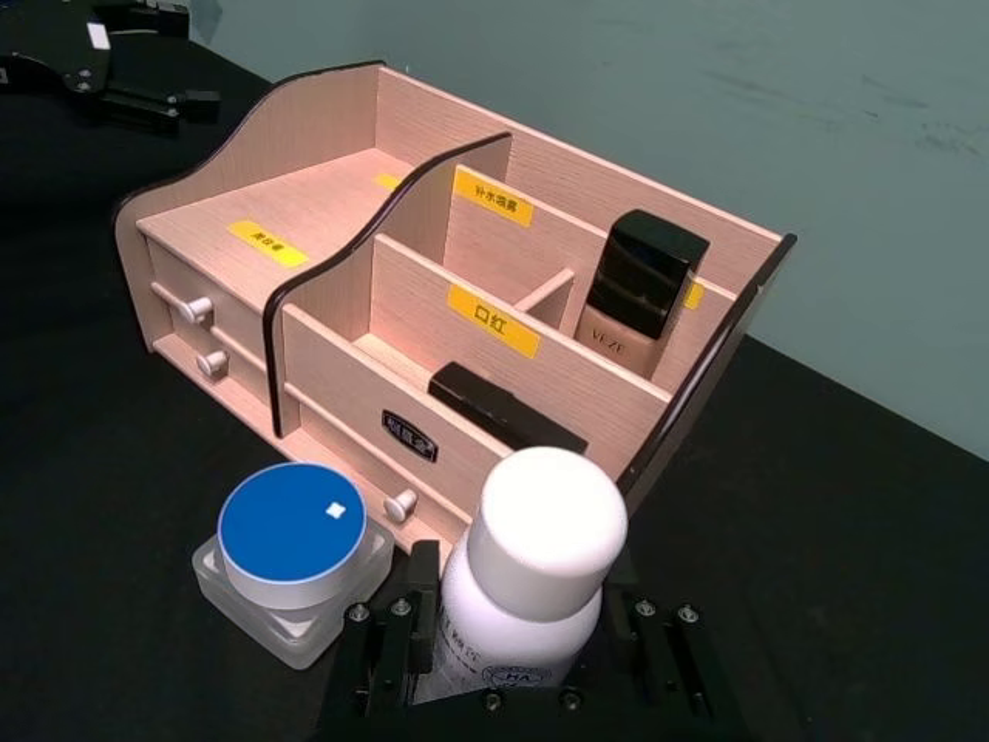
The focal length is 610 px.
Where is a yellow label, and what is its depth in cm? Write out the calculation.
Pixel: (510, 331)
Opposite edges: (448, 292), (537, 348)
Apparent size = √((537 - 448)² + (348 - 292)²) = 105 px
Real size ≈ 4.9 cm
Depth = focal length × real size / apparent size = 610 × 4.9 / 105 = 28.5 cm
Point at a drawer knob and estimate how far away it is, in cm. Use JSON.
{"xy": [210, 364], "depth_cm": 32.2}
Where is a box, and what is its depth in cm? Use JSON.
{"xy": [382, 231], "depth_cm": 29.5}
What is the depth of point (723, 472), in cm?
35.8
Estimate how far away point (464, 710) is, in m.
0.103
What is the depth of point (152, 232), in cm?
30.2
